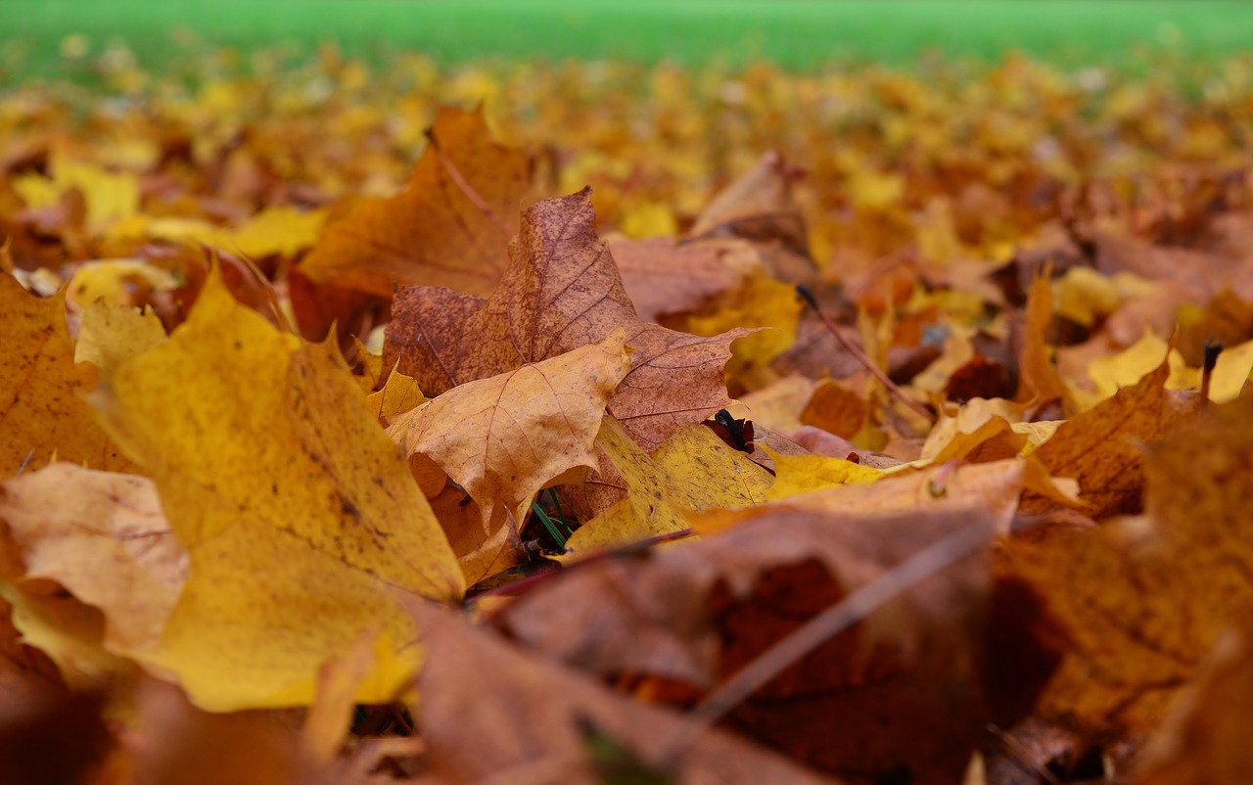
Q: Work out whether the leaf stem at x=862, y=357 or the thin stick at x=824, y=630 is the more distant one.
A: The leaf stem, I'd say.
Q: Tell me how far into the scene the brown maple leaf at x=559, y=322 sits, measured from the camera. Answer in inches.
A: Approximately 18.0 inches.
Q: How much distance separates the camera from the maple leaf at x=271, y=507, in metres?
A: The camera is 0.340 metres from the maple leaf at x=271, y=507.
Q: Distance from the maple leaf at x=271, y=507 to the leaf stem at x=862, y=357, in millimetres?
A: Around 256 millimetres, point to point.
